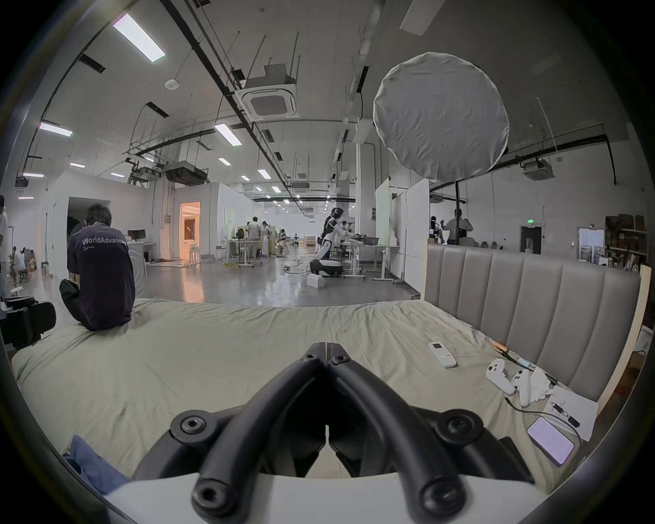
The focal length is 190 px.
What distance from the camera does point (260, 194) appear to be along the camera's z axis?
24.142ft

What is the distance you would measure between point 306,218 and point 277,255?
1.816 metres

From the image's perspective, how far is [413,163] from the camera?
1.098m

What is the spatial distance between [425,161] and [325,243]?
10.570 feet

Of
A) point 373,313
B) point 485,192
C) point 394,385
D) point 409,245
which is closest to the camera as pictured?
point 394,385

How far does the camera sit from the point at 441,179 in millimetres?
1064

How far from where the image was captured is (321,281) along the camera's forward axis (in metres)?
3.326

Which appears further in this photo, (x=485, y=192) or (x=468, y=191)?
(x=468, y=191)

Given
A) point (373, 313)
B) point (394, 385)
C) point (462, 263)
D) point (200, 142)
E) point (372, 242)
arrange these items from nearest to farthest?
point (394, 385)
point (462, 263)
point (373, 313)
point (372, 242)
point (200, 142)

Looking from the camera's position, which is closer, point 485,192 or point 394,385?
point 394,385

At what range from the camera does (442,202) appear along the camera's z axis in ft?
26.712

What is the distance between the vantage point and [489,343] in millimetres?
528

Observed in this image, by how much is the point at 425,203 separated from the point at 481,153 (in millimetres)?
1855

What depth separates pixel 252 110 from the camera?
268.7 cm

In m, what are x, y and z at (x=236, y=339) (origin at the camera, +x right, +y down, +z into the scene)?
(-0.342, 0.292, 0.642)

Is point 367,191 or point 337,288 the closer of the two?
point 337,288

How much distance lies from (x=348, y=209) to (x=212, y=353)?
714.5 cm

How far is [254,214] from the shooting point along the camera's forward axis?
710.2 cm

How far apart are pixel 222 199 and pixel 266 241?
2.450 m

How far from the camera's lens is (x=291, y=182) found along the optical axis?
294.66 inches

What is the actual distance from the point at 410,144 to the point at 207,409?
151.8cm

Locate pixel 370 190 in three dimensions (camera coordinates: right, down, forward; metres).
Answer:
(1.370, -2.289, 5.838)

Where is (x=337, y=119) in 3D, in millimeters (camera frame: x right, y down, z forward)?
(325, -4771, 5337)
